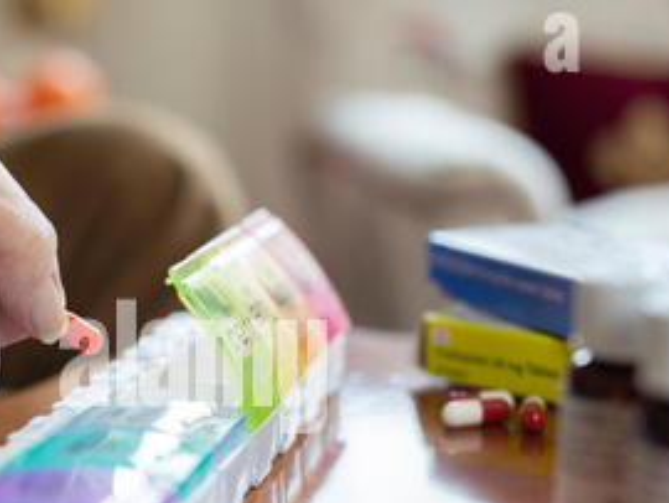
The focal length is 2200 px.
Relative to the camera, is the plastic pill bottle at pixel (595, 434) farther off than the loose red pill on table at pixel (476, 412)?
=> no
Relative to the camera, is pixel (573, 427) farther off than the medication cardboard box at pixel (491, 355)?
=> no
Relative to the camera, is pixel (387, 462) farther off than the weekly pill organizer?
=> yes
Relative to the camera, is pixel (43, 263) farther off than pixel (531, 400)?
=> no
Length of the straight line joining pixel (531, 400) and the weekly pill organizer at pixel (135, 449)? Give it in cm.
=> 18.2
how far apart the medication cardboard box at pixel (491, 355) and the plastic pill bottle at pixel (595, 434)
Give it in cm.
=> 19.9
